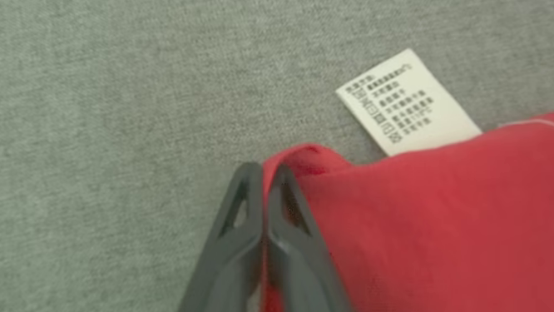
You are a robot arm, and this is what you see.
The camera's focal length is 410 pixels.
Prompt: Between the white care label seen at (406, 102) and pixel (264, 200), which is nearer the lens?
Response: pixel (264, 200)

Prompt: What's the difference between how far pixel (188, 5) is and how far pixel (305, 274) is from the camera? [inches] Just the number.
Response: 1.9

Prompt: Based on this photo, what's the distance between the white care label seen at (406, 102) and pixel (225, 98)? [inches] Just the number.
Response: 2.0

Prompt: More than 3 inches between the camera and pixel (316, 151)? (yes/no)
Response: yes

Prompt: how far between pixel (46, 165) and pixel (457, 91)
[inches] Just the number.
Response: 4.6

